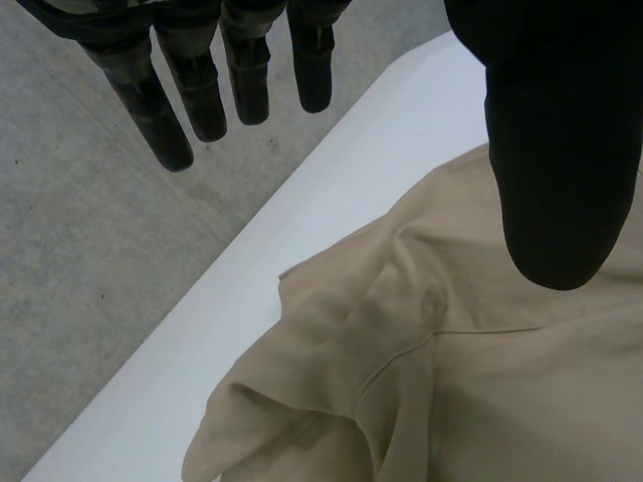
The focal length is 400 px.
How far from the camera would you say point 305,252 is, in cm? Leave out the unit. 50.3
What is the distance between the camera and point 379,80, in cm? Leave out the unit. 94.4
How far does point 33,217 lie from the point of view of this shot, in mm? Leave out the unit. 575
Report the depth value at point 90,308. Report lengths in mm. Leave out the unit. 618
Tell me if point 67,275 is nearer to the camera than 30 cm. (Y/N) N
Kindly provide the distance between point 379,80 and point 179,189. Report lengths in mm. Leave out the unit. 547
